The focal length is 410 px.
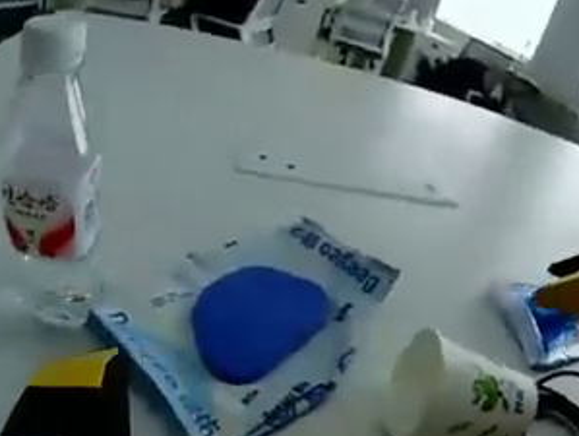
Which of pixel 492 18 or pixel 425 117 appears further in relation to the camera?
pixel 492 18

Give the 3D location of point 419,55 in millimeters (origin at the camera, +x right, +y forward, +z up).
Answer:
(1004, 2933, 1275)

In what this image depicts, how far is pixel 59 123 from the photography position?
0.527 feet

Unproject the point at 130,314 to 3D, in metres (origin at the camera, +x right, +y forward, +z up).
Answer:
(-0.095, 0.227, -0.058)

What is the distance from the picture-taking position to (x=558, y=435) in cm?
23.8

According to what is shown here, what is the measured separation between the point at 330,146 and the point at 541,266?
325 millimetres

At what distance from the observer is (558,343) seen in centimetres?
32.1

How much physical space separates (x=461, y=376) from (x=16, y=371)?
0.829 feet

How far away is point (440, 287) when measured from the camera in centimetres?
36.3

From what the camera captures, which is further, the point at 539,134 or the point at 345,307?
the point at 539,134

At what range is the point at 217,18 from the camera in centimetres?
193.9

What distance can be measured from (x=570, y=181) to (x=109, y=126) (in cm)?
94.4

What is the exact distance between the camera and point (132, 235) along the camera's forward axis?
311mm

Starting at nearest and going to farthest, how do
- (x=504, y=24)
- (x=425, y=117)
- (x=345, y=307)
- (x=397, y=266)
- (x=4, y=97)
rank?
1. (x=345, y=307)
2. (x=397, y=266)
3. (x=4, y=97)
4. (x=425, y=117)
5. (x=504, y=24)

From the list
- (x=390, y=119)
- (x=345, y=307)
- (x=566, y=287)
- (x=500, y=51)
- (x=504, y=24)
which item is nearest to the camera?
(x=566, y=287)

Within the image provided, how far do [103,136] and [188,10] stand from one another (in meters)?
1.858

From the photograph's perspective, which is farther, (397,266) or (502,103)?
(502,103)

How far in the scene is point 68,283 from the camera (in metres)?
0.254

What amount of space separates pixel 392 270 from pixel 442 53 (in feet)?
10.220

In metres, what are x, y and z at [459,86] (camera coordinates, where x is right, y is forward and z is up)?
(1.118, 2.452, 0.866)

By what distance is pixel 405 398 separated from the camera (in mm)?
227

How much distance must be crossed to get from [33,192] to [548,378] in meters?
0.388

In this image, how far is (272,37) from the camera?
2.318 meters
